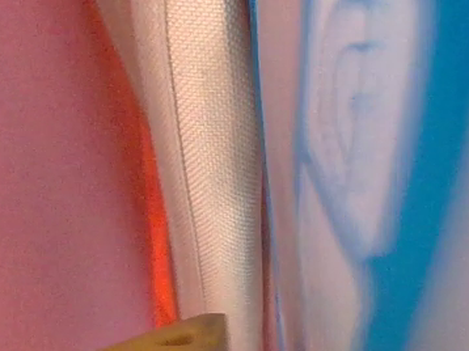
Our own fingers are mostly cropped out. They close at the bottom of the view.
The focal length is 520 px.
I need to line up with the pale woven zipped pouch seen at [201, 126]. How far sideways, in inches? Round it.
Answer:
Roughly 1 in left for the pale woven zipped pouch seen at [201, 126].
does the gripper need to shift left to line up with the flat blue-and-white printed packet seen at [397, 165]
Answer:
no
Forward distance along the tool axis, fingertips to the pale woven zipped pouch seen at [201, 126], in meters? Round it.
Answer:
Roughly 0.06 m.
